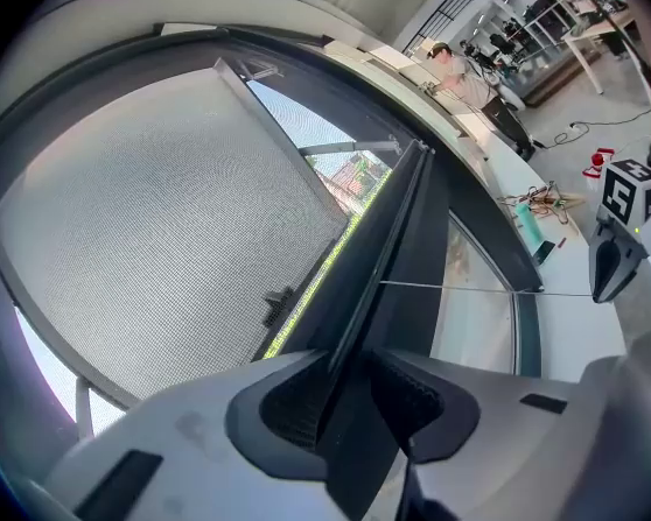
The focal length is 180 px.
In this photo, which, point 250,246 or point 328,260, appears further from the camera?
point 328,260

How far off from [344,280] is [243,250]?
37.9 cm

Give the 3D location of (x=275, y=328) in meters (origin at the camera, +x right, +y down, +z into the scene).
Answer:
(-0.129, 0.173, 0.433)

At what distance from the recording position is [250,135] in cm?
46.5

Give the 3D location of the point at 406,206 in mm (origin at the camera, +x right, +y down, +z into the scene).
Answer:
(83, -56, 167)

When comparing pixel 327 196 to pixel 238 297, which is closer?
pixel 238 297

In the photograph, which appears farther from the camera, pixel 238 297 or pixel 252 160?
pixel 252 160

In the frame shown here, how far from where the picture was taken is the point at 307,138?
49.4 centimetres

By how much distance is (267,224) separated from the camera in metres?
0.478

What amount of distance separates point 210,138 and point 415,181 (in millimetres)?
530

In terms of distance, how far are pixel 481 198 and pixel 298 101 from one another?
1.986ft

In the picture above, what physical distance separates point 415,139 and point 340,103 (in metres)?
0.214

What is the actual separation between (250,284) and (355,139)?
485mm

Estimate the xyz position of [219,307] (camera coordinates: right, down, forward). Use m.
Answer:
(-0.243, 0.105, 0.372)

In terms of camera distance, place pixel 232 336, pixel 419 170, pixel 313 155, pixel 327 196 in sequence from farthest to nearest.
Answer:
pixel 327 196, pixel 313 155, pixel 232 336, pixel 419 170

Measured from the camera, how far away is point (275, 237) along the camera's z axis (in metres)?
0.487

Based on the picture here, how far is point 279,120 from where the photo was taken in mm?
478

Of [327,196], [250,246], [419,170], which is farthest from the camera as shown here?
[327,196]

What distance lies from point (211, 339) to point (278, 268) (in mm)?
238

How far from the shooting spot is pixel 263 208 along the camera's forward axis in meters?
0.475

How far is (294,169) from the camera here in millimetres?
553

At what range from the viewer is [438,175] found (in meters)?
0.281

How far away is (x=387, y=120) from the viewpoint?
0.340 meters
